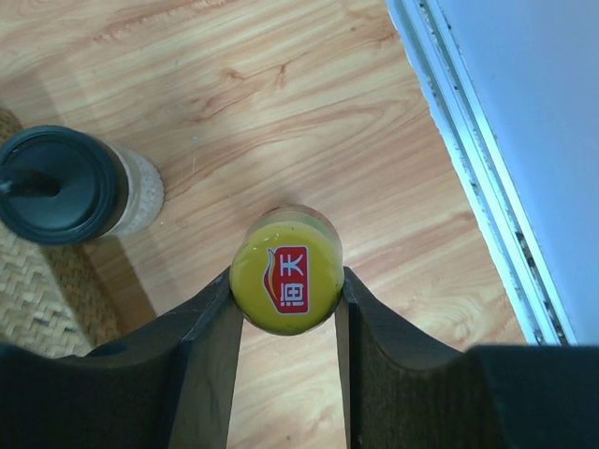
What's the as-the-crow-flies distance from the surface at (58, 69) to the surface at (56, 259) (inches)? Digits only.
5.8

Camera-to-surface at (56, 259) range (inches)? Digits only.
10.2

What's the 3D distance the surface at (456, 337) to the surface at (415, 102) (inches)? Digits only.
8.1

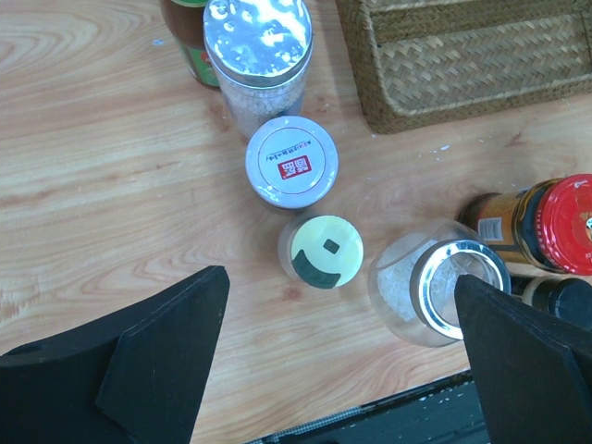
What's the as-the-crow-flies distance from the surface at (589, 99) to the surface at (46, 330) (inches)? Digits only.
21.6

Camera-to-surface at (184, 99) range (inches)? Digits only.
14.1

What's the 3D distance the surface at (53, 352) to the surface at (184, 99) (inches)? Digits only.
12.5

